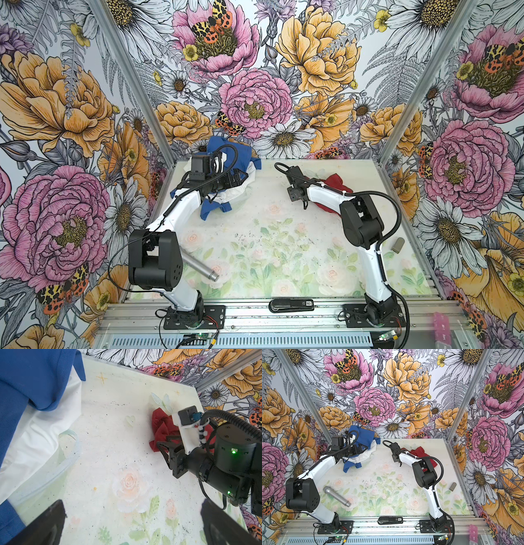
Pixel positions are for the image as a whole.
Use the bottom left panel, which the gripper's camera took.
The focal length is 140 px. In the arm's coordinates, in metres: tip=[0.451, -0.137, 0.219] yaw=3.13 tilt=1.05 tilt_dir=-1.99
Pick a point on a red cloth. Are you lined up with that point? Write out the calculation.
Red cloth: pixel (161, 425)
Where the gripper would land, going straight down: (64, 505)
Error right in the picture: about 0.235 m
Error up in the picture: about 0.205 m
Picture right, in the arm's axes = (cos(yaw), sin(yaw)) = (cos(3.13), sin(3.13)) = (-1.000, 0.012)
Picture up, in the arm's axes = (-sin(yaw), cos(yaw)) = (-0.012, -1.000)
Move = error right * picture right + error up * picture up = 0.235 * (-1.000, 0.012) + 0.205 * (-0.012, -1.000) = (-0.237, -0.202) m
Target = tip + move = (0.451, -0.137) + (-0.237, -0.202) = (0.214, -0.339) m
Distance to move = sqrt((-0.237)^2 + (-0.202)^2) = 0.311 m
Lined up (within 0.02 m)? 0.311 >= 0.02, so no
